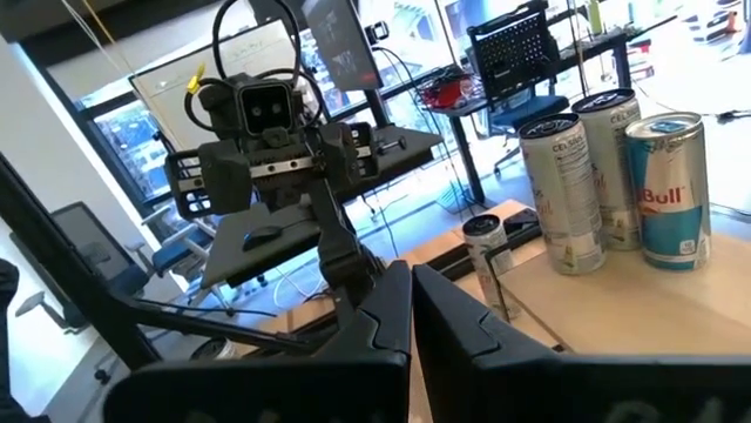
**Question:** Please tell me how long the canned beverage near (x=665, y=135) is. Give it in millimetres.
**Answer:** 138

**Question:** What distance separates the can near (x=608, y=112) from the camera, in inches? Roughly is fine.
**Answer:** 13

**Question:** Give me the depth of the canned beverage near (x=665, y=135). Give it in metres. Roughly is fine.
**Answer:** 0.30

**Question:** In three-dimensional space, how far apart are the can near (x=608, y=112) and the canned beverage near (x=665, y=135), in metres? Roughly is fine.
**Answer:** 0.05

